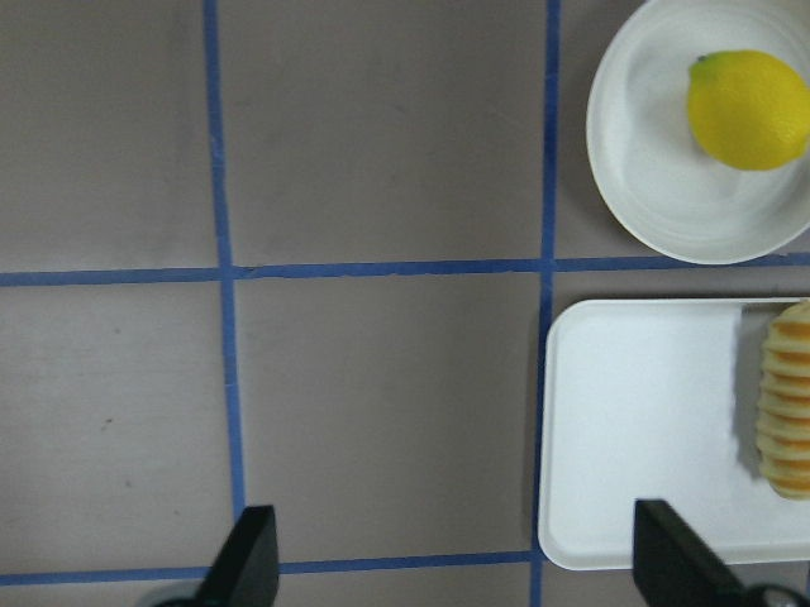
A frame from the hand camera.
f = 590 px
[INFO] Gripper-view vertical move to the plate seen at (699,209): up
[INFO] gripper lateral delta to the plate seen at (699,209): right 20.6 centimetres
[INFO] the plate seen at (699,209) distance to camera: 44.1 centimetres
